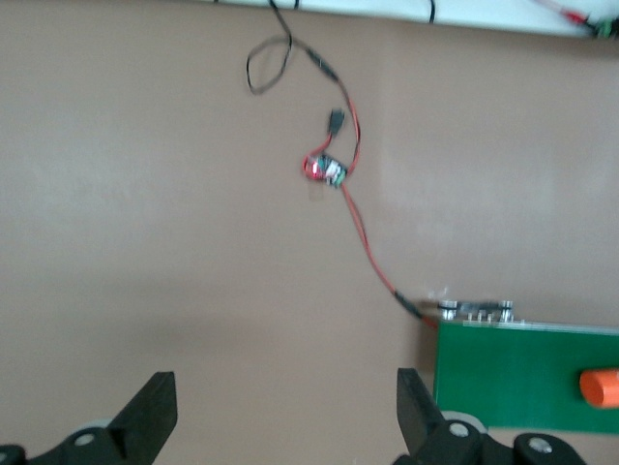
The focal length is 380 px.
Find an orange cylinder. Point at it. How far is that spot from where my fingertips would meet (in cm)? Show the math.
Where the fingertips would meet: pixel (289, 378), depth ≈ 16.4 cm
Orange cylinder: pixel (598, 383), depth ≈ 50.2 cm
Forward = object depth - fingertip depth = 50.2 - 16.4 = 33.8 cm
Right of the fingertips ≈ 39.6 cm
Down from the fingertips ≈ 13.5 cm
Distance = sqrt(forward^2 + right^2 + down^2) = sqrt(33.8^2 + 39.6^2 + 13.5^2) = 53.8 cm
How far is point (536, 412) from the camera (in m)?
0.531
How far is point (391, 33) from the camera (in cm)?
59.1
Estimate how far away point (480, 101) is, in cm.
59.5
